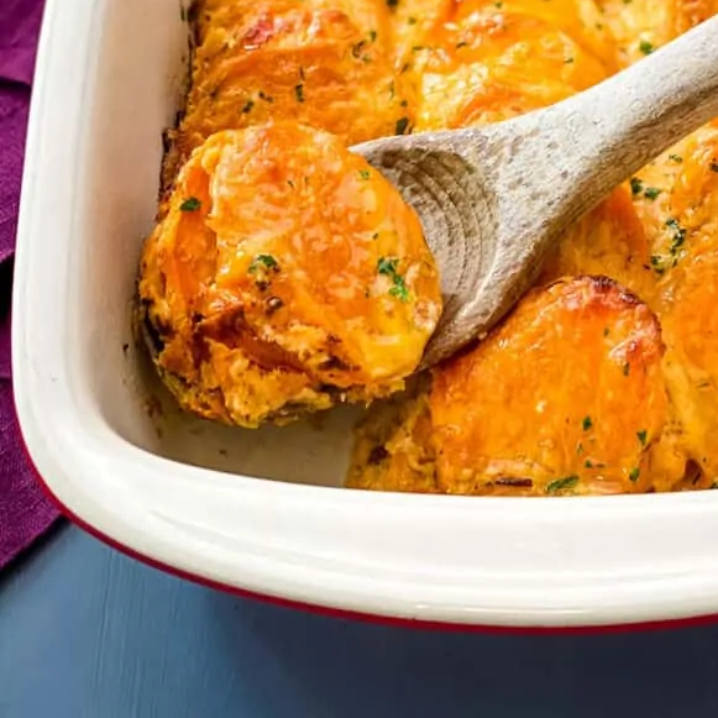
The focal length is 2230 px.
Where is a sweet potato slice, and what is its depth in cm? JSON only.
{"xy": [283, 278], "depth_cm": 45.1}
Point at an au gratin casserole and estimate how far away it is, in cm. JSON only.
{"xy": [513, 25], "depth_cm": 51.3}
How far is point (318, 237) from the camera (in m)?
0.457
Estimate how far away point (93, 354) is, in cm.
44.5
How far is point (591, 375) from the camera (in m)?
0.449
